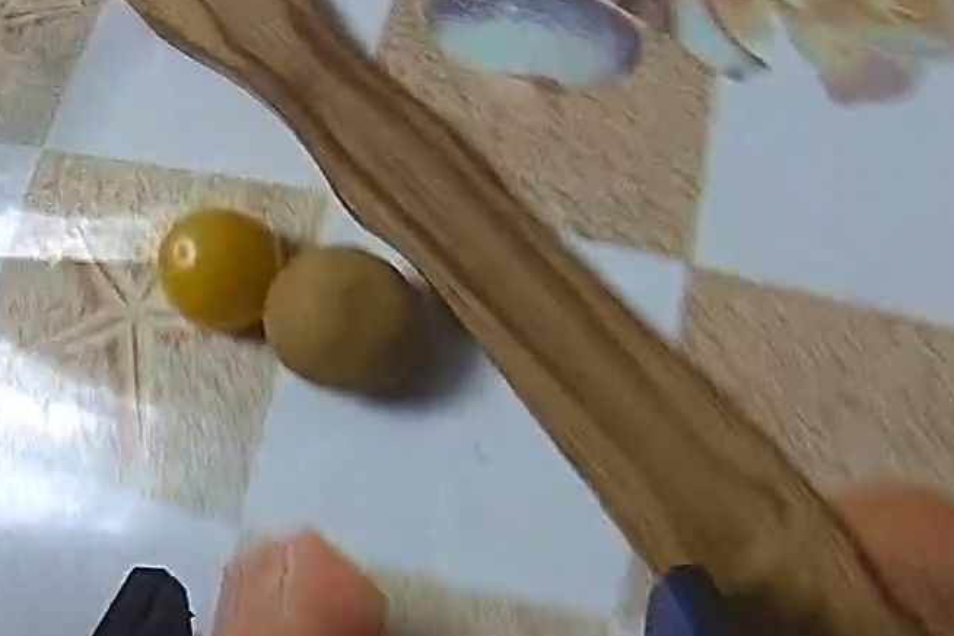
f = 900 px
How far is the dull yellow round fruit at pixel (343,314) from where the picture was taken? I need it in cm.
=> Approximately 13.8 centimeters.
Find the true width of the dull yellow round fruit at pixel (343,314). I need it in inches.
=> Probably around 1.0 inches.
